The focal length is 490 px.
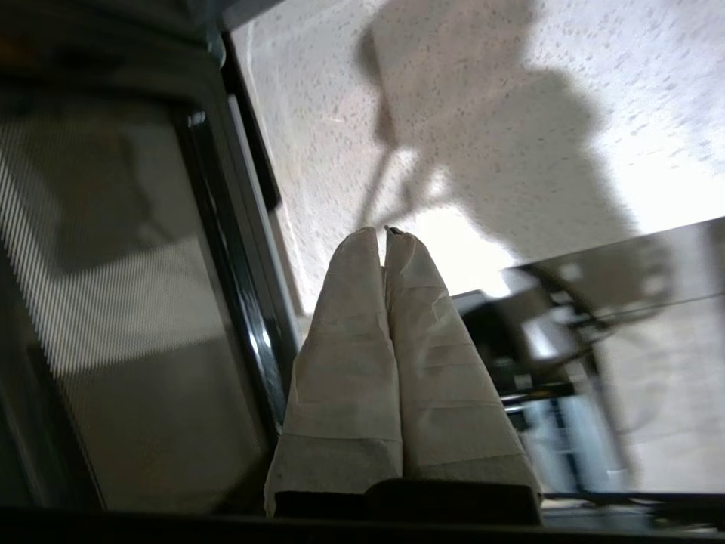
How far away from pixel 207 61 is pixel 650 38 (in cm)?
29.1

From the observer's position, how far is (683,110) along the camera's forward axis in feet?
0.984

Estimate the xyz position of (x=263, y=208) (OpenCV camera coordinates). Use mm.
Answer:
(-82, -53, 400)

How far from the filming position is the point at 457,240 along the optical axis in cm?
36.4

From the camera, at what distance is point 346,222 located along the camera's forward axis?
390mm

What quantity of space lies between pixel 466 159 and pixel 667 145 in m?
0.120

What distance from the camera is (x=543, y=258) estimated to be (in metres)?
0.349

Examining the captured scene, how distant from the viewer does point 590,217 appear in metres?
0.332

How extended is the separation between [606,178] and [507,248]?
76 mm

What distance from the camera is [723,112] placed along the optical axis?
294 mm

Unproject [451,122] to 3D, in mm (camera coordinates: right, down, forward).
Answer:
(62, -104, 343)

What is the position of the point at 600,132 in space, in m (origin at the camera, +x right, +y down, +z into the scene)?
(0.150, -0.088, 0.316)

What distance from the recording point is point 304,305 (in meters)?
0.423

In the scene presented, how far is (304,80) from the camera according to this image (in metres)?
0.371

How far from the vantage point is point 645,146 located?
1.019 feet

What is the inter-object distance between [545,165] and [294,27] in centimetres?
20.8

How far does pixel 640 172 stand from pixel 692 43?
75mm

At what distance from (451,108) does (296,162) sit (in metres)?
0.128
